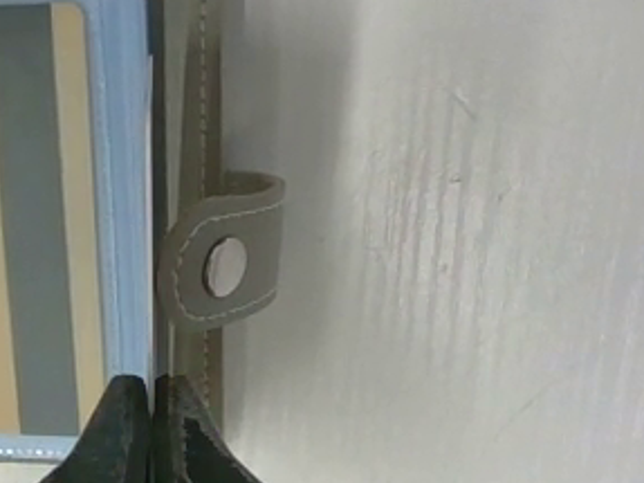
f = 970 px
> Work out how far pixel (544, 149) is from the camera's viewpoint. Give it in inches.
I'd say 7.8 inches.
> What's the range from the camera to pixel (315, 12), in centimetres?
It's about 18.9 centimetres away.
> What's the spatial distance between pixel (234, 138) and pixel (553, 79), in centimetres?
approx 6.1 centimetres
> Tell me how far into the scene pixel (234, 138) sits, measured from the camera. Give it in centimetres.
Approximately 19.3 centimetres.
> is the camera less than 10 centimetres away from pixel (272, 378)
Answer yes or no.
No.
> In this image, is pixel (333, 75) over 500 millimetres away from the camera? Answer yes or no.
No.
